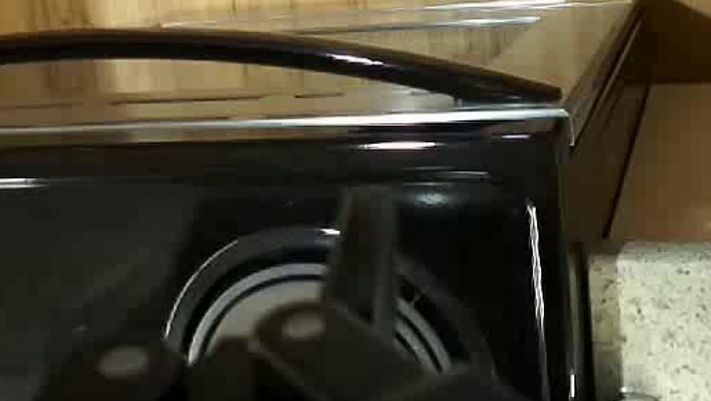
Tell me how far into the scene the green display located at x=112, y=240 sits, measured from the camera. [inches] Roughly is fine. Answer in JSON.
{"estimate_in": null}
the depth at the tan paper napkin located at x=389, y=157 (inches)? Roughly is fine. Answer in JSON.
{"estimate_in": null}
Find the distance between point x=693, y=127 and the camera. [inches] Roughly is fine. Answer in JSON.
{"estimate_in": 40}
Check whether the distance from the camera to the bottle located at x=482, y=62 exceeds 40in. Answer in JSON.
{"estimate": null}
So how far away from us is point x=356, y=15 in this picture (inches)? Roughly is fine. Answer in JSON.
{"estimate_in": 56}
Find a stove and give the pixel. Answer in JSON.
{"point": [53, 257]}
